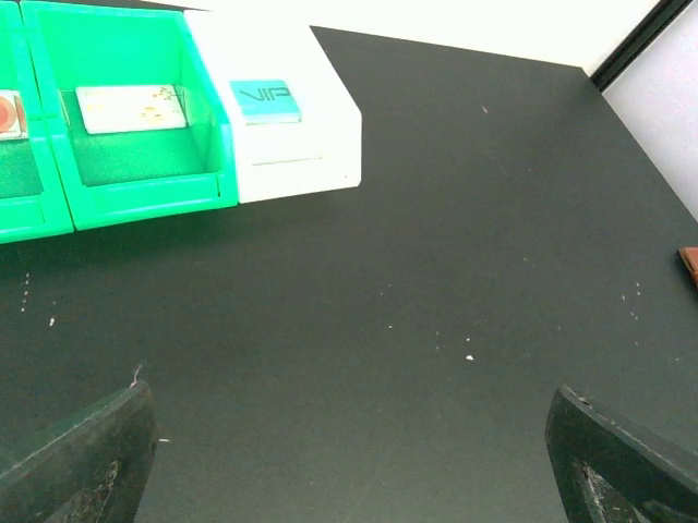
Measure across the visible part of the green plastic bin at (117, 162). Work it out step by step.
Actual span ≈ 12.1 cm
Opposite edges: (47, 121), (212, 84)
Apparent span = √((212 − 47)² + (121 − 84)²) = 169 px
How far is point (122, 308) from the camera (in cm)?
31.4
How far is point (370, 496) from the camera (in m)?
0.30
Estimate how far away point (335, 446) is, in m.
0.31
